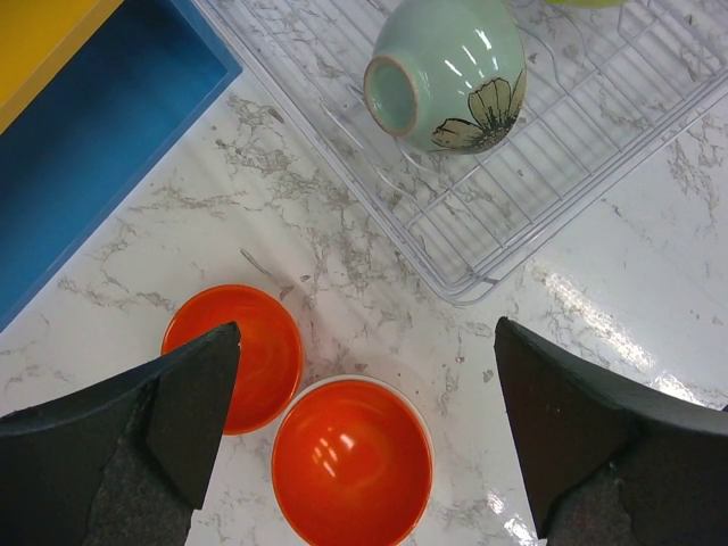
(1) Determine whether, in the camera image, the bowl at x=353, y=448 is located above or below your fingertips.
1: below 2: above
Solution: 1
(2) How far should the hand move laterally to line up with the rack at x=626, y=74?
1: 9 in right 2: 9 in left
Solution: 1
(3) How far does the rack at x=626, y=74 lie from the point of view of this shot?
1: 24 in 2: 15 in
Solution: 2
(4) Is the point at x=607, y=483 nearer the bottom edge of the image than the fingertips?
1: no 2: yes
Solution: 2
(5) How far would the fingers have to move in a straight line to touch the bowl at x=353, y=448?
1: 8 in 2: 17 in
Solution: 1
